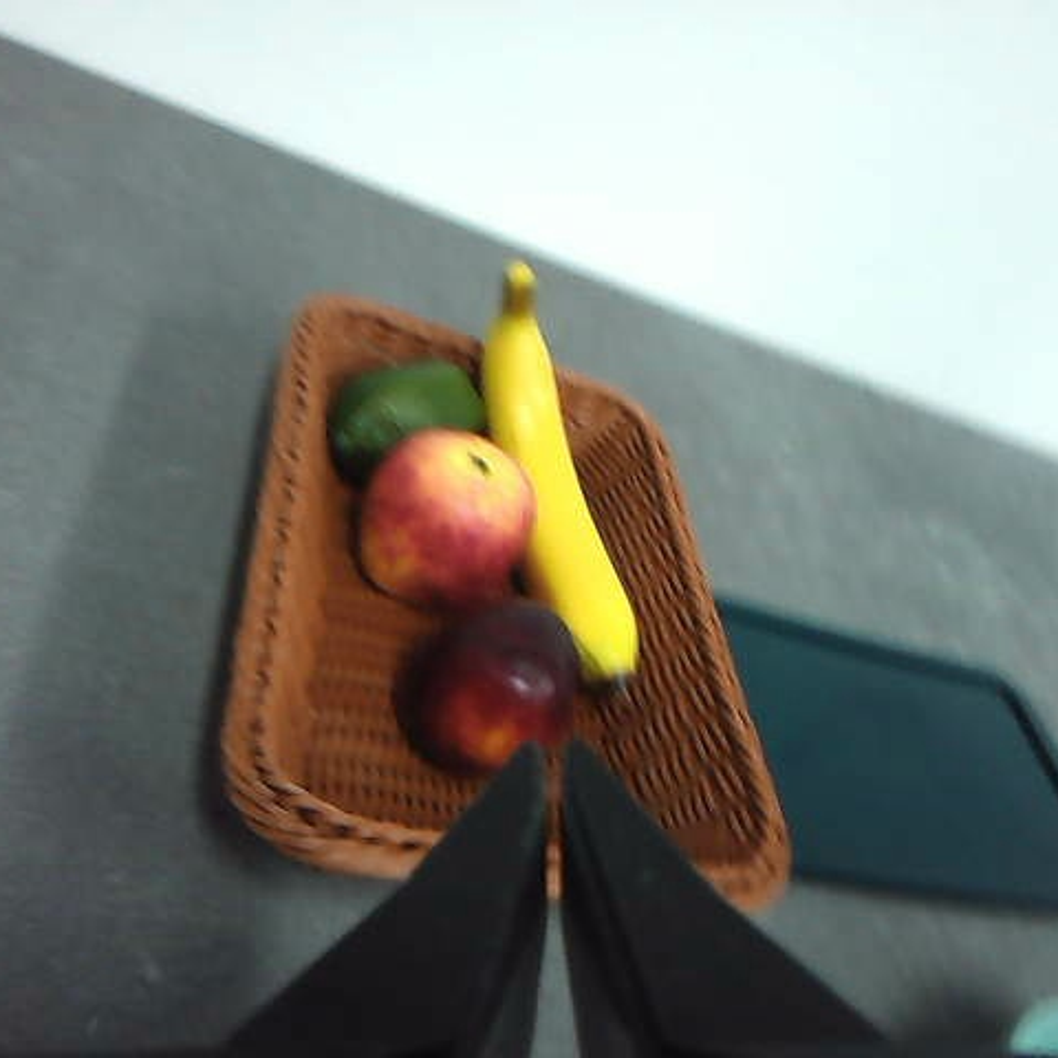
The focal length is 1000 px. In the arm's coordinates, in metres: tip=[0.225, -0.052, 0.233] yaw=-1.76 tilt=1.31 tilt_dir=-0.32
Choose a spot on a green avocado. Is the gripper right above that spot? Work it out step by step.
Green avocado: pixel (384, 406)
Where the gripper would land: below the picture
Offset right in the picture ≈ -0.017 m
Offset up in the picture ≈ 0.298 m
Picture right, in the arm's axes = (cos(yaw), sin(yaw)) = (cos(-1.76), sin(-1.76)) = (-0.188, -0.982)
Picture up, in the arm's axes = (-sin(yaw), cos(yaw)) = (0.982, -0.188)
Move = offset right * picture right + offset up * picture up = -0.017 * (-0.188, -0.982) + 0.298 * (0.982, -0.188) = (0.296, -0.039) m
New position = tip + move = (0.225, -0.052) + (0.296, -0.039) = (0.521, -0.091) m
Distance to move = sqrt(0.296^2 + (-0.039)^2) = 0.299 m
Lined up (within 0.02 m)? 0.299 >= 0.02, so no
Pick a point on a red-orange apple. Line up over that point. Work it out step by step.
Red-orange apple: pixel (446, 505)
Where the gripper would land: below the picture
Offset right in the picture ≈ 0.014 m
Offset up in the picture ≈ 0.232 m
Picture right, in the arm's axes = (cos(yaw), sin(yaw)) = (cos(-1.76), sin(-1.76)) = (-0.188, -0.982)
Picture up, in the arm's axes = (-sin(yaw), cos(yaw)) = (0.982, -0.188)
Move = offset right * picture right + offset up * picture up = 0.014 * (-0.188, -0.982) + 0.232 * (0.982, -0.188) = (0.225, -0.057) m
New position = tip + move = (0.225, -0.052) + (0.225, -0.057) = (0.450, -0.109) m
Distance to move = sqrt(0.225^2 + (-0.057)^2) = 0.232 m
Already lined up (within 0.02 m)? 0.232 >= 0.02, so no
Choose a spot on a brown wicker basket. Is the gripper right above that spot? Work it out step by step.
Brown wicker basket: pixel (325, 772)
Where the gripper would land: below the picture
Offset right in the picture ≈ 0.000 m
Offset up in the picture ≈ 0.148 m
Picture right, in the arm's axes = (cos(yaw), sin(yaw)) = (cos(-1.76), sin(-1.76)) = (-0.188, -0.982)
Picture up, in the arm's axes = (-sin(yaw), cos(yaw)) = (0.982, -0.188)
Move = offset right * picture right + offset up * picture up = 0.000 * (-0.188, -0.982) + 0.148 * (0.982, -0.188) = (0.145, -0.028) m
New position = tip + move = (0.225, -0.052) + (0.145, -0.028) = (0.370, -0.080) m
Distance to move = sqrt(0.145^2 + (-0.028)^2) = 0.148 m
Lined up (within 0.02 m)? 0.148 >= 0.02, so no
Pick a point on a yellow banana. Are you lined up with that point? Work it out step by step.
Yellow banana: pixel (569, 571)
Where the gripper would land: below the picture
Offset right in the picture ≈ 0.077 m
Offset up in the picture ≈ 0.249 m
Picture right, in the arm's axes = (cos(yaw), sin(yaw)) = (cos(-1.76), sin(-1.76)) = (-0.188, -0.982)
Picture up, in the arm's axes = (-sin(yaw), cos(yaw)) = (0.982, -0.188)
Move = offset right * picture right + offset up * picture up = 0.077 * (-0.188, -0.982) + 0.249 * (0.982, -0.188) = (0.230, -0.122) m
New position = tip + move = (0.225, -0.052) + (0.230, -0.122) = (0.455, -0.174) m
Distance to move = sqrt(0.230^2 + (-0.122)^2) = 0.260 m
Lined up (within 0.02 m)? 0.260 >= 0.02, so no
